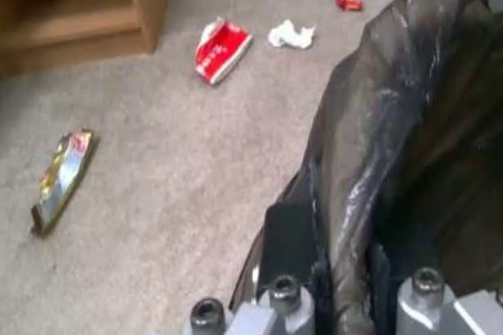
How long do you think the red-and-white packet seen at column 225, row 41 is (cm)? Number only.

14.6

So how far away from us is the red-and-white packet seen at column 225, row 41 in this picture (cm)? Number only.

95.7

